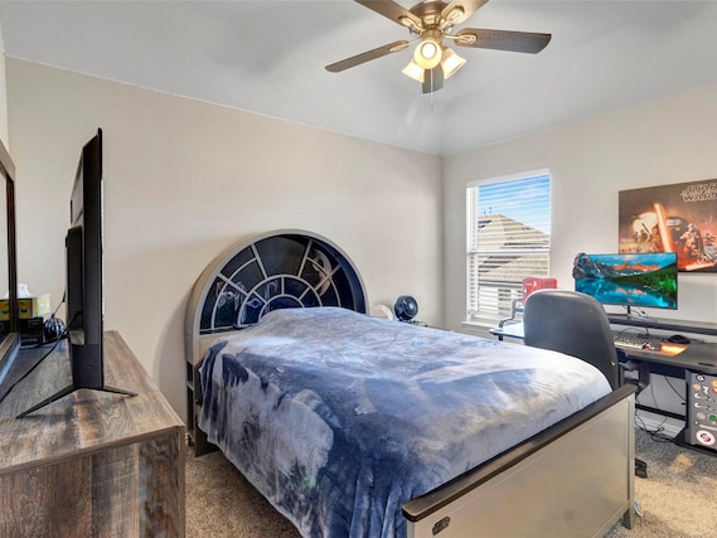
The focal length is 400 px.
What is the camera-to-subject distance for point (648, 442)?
9.48ft

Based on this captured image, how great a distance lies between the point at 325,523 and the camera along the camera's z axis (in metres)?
1.38

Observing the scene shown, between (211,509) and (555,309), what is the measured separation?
232cm

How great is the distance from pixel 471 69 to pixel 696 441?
2926 mm

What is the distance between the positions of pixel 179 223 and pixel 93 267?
190 centimetres

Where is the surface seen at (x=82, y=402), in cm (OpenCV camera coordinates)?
(-77, 37, 110)

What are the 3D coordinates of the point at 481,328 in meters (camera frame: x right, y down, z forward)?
(1.30, 0.62, 4.21)

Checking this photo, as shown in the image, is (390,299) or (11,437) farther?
(390,299)

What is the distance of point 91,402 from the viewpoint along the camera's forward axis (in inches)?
43.2

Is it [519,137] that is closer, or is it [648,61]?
[648,61]

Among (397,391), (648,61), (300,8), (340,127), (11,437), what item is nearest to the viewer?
(11,437)

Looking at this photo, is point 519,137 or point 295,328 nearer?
point 295,328

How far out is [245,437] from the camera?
2021 mm

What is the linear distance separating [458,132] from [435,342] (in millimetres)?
2546

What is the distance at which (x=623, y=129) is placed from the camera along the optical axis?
10.4 feet

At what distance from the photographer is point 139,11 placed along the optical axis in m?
2.26

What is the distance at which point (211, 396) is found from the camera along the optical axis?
8.04 ft

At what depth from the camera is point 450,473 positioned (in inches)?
48.3

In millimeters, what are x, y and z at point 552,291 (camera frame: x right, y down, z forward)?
(1251, 147, 2588)

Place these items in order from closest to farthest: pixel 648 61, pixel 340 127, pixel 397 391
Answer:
pixel 397 391
pixel 648 61
pixel 340 127

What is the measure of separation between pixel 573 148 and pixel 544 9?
4.52ft

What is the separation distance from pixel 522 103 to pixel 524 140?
16.1 inches

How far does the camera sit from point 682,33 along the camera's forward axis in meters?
2.53
